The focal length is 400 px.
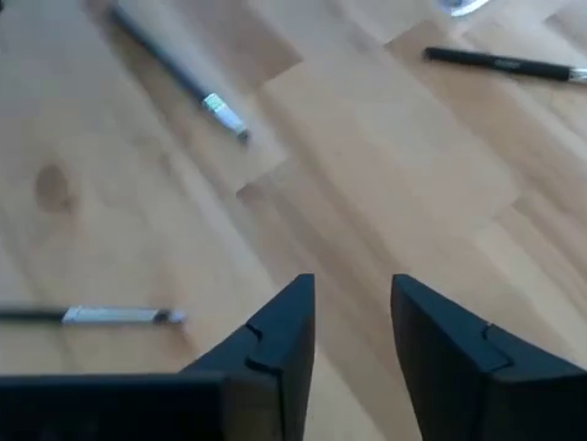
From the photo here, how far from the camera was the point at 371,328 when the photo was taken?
17.1cm

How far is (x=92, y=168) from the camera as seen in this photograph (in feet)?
0.705

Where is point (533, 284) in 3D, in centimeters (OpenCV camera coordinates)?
(11.0, 2.9, 17.2)

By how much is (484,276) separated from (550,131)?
9.2 cm

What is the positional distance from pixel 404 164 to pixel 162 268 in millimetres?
130

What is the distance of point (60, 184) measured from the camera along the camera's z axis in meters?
0.213

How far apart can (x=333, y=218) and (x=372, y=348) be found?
2.47 inches

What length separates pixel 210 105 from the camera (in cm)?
22.5

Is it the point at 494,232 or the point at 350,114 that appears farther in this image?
the point at 350,114

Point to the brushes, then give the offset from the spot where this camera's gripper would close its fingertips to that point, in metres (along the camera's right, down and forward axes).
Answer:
[179, 74], offset (-0.085, -0.104, 0.127)

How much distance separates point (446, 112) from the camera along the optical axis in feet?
0.694

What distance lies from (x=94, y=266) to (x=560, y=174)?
0.235m

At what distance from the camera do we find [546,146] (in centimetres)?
19.9

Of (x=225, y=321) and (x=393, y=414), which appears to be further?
(x=225, y=321)

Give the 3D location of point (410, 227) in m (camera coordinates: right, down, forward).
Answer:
(0.057, 0.003, 0.188)

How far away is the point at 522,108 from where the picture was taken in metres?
0.209

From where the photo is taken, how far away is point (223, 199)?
0.202m

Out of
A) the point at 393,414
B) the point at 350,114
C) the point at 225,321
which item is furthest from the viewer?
the point at 350,114
